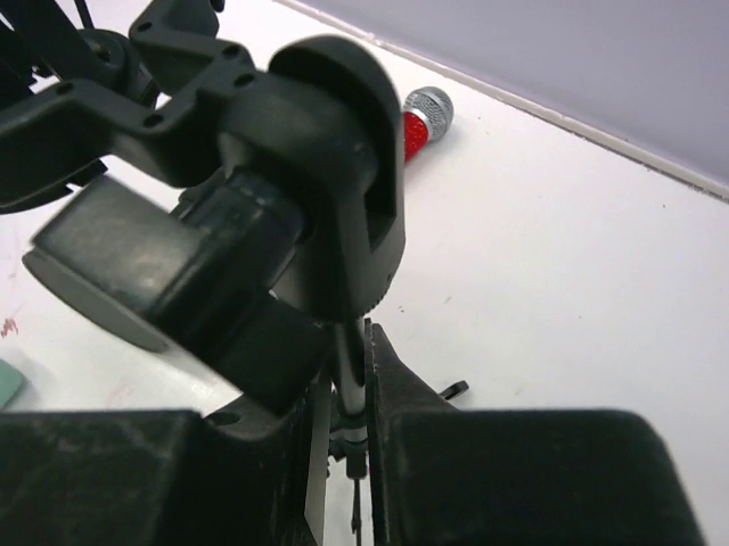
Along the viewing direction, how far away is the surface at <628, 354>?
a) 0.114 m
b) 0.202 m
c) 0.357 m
c)
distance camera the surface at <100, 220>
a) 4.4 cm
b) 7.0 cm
b)
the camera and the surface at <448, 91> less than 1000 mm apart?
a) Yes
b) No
a)
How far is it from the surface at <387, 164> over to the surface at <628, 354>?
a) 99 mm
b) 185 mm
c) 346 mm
c)
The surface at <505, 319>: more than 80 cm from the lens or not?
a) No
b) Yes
a)
